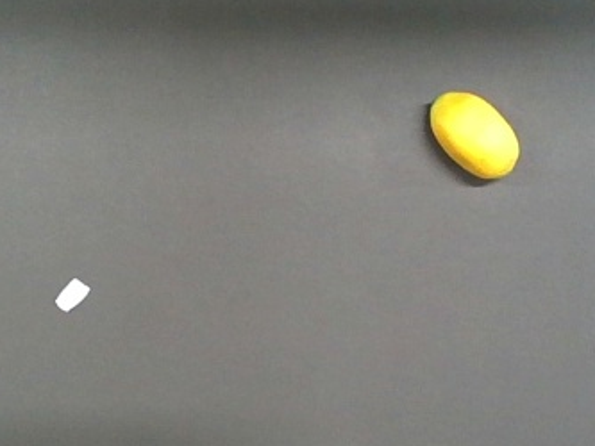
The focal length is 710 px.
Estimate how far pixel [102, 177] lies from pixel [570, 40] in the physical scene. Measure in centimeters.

39.5 centimeters.

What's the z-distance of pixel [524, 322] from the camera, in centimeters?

59.4 centimeters.

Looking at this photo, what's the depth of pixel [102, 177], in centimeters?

57.9 centimeters.

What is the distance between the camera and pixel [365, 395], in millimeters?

593 millimeters.

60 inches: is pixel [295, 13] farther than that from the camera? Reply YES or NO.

NO.

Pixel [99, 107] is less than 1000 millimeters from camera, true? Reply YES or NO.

YES.

